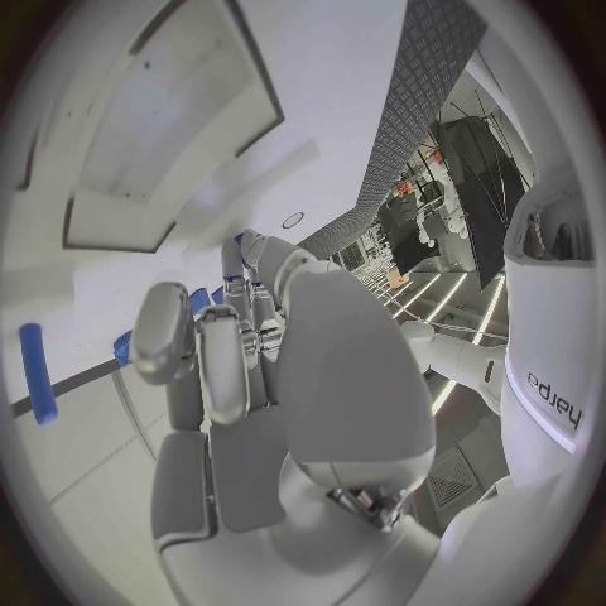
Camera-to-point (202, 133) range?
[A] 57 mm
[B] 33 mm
[B]
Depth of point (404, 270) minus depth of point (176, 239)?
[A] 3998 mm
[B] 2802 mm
[B]
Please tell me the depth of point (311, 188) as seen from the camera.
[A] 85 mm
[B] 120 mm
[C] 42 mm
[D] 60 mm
[B]
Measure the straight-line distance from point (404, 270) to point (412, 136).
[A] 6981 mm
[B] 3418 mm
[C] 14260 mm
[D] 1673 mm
[B]
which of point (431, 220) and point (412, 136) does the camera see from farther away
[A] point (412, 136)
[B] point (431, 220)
[B]
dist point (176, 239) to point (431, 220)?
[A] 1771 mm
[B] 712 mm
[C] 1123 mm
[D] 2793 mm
[D]
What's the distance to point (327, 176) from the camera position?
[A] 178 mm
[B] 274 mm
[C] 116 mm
[C]
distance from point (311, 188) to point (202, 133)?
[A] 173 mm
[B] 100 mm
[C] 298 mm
[B]
